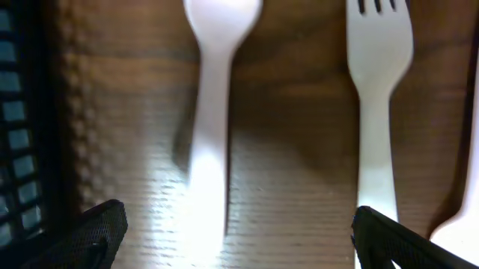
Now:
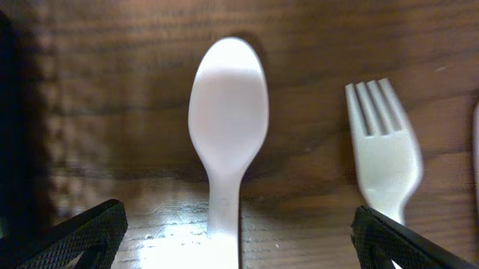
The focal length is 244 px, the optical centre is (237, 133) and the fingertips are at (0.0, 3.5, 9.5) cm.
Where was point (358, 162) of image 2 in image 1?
[349, 44]
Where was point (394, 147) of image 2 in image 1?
[387, 28]
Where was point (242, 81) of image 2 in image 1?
out of view
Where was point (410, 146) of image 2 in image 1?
[404, 29]
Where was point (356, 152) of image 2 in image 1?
[348, 33]
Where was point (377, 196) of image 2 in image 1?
[366, 82]
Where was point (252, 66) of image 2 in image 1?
out of view
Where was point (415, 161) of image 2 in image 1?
[407, 46]
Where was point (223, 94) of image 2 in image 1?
out of view
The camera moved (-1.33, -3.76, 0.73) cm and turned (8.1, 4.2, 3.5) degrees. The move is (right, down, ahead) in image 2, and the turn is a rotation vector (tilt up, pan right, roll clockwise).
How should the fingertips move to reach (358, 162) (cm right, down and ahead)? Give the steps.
In image 1: (349, 44)
Lens distortion: small
Without the rotation = (349, 44) rotated by (-8.1, -4.2, -3.5) degrees = (320, 78)
Parallax in y = 78 - 162 = -84 px
Pixels from centre = 78 - 133 = -55 px
Depth = (focal length * move down - pixels from centre * move ahead) / parallax = (244 * (-3.76) - (-55) * 0.73) / (-84) = (-917.44 - (-40.15)) / (-84) = -877.29 / (-84) = 10.4 cm
Right of the camera = (x - centre x) * depth / focal length = (358 - 237) * 10.4 / 244 = 5.2 cm
Down from the camera = (y - centre y) * depth / focal length = (162 - 133) * 10.4 / 244 = 1.2 cm
Offset = (right, down, depth) - fingertips = (5.2, 1.2, 10.4) - (0.0, 3.5, 9.5) = (5.2, -2.3, 0.9) cm
Would the fingertips close on that exact spot? no
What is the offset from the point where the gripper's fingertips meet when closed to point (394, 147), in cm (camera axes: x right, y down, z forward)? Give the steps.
In image 1: (387, 28)
Lens distortion: small
Without the rotation = (387, 28) rotated by (-8.1, -4.2, -3.5) degrees = (352, 62)
Parallax in y = 62 - 147 = -85 px
Pixels from centre = 62 - 133 = -71 px
Depth = (focal length * move down - pixels from centre * move ahead) / parallax = (244 * (-3.76) - (-71) * 0.73) / (-85) = (-917.44 - (-51.83)) / (-85) = -865.61 / (-85) = 10.2 cm
Right of the camera = (x - centre x) * depth / focal length = (394 - 237) * 10.2 / 244 = 6.6 cm
Down from the camera = (y - centre y) * depth / focal length = (147 - 133) * 10.2 / 244 = 0.6 cm
Offset = (right, down, depth) - fingertips = (6.6, 0.6, 10.2) - (0.0, 3.5, 9.5) = (6.6, -2.9, 0.7) cm
Would the fingertips close on that exact spot? no
